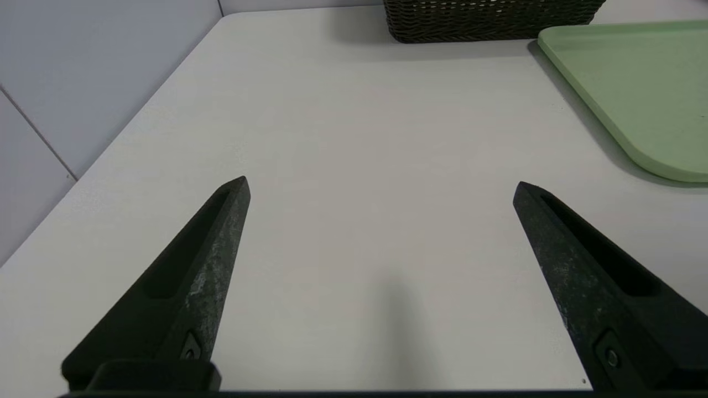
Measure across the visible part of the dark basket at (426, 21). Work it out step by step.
Actual size ≈ 23.5 cm
Opposite edges: (387, 21), (589, 21)
Size in pixels = 589 - 387 = 202 px
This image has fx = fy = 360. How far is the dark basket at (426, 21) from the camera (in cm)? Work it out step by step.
Distance from the camera = focal length * actual size / size in pixels = 360 * 23.5 / 202 = 41.9 cm
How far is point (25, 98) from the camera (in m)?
0.247
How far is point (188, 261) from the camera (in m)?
0.083
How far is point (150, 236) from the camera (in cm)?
23.5
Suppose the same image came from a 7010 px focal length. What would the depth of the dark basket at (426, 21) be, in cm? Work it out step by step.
Distance from the camera = focal length * actual size / size in pixels = 7010 * 23.5 / 202 = 815.5 cm
